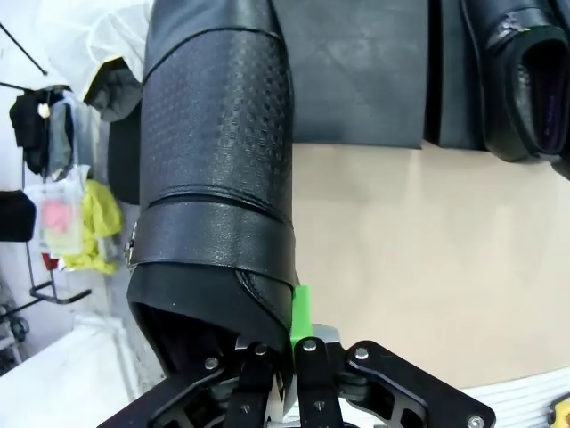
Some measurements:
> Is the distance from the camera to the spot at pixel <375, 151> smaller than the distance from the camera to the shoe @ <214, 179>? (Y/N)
N
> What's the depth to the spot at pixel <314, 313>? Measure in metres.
0.409 m
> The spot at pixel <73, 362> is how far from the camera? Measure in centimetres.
119.5 cm
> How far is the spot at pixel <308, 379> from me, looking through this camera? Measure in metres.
0.091 m
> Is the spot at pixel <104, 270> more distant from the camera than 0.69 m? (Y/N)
Y
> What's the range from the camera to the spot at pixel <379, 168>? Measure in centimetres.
37.3 cm
